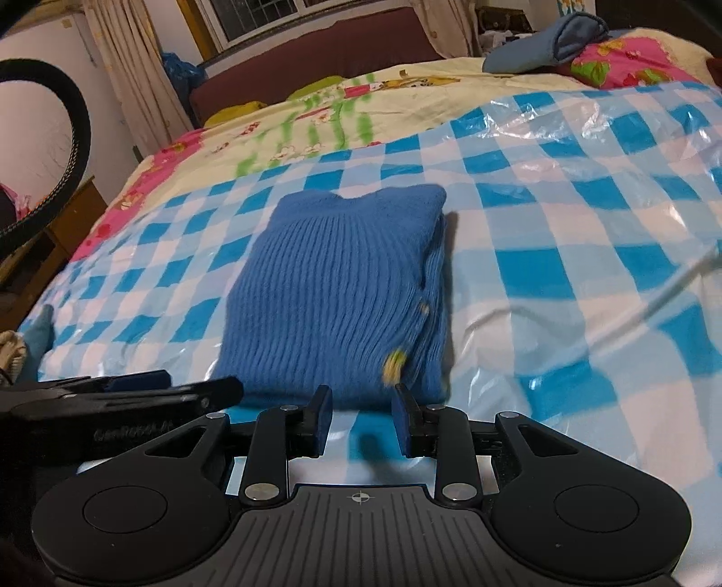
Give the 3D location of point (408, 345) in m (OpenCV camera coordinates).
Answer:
(0.025, 0.018, 0.183)

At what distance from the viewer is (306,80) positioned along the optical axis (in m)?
1.615

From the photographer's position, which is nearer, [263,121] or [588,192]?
[588,192]

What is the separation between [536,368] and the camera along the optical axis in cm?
18.4

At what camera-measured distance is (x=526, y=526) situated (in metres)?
0.044

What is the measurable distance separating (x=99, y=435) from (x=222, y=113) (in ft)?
6.882

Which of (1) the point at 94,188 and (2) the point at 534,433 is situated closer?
(2) the point at 534,433

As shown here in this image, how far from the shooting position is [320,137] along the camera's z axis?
21.33 inches

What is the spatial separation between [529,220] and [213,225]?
1.373 feet

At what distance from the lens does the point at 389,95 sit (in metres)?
0.486

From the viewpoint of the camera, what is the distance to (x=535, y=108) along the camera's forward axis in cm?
35.4

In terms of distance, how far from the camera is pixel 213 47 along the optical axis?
160.0cm

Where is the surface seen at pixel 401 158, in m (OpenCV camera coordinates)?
(0.054, -0.217, 0.438)

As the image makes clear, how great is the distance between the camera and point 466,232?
26.8cm

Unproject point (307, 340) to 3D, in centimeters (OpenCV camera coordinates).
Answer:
(-3.4, 1.7, 20.5)

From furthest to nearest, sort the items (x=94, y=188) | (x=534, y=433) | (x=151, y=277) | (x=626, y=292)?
(x=94, y=188) → (x=151, y=277) → (x=626, y=292) → (x=534, y=433)

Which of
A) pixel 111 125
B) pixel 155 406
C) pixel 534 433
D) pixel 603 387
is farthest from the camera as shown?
pixel 111 125

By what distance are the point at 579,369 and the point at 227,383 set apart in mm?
205

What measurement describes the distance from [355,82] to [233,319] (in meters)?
0.935

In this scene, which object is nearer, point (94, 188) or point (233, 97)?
point (94, 188)

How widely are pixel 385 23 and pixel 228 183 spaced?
1.615 metres

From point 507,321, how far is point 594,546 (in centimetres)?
18.2

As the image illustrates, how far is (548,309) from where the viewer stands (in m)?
0.201
